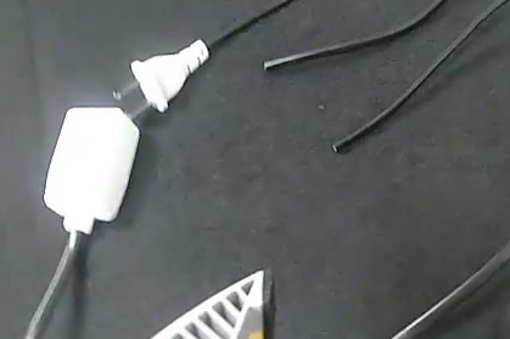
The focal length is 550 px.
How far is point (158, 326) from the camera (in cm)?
22.6
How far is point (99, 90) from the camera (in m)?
0.283
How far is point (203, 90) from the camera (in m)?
0.271
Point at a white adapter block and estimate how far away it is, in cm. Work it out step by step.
Location: (88, 173)
Edges: (74, 230), (105, 109)
Span in pixels = √((105 - 74)² + (230 - 109)²) = 125 px
Physical span ≈ 5.8 cm
Distance = focal length × physical span / span in pixels = 550 × 5.8 / 125 = 25.5 cm
